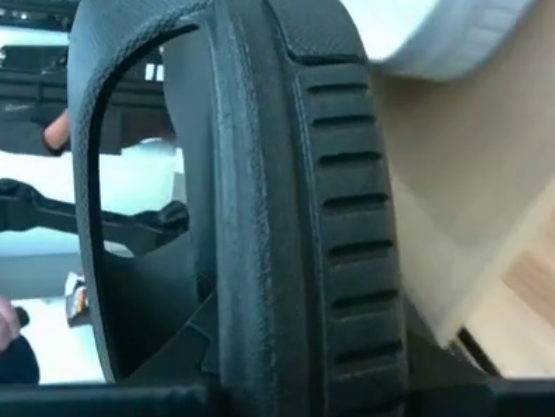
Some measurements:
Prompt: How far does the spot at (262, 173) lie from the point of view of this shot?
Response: Looks like 6.2 centimeters.

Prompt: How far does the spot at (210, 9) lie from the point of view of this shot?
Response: Looks like 7.4 centimeters.

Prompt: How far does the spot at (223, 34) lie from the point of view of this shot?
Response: Looks like 7.0 centimeters.

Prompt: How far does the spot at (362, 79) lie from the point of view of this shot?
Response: Looks like 6.8 centimeters.

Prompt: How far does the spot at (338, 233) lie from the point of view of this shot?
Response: Looks like 6.1 centimeters.

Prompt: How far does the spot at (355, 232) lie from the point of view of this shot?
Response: Looks like 6.1 centimeters.

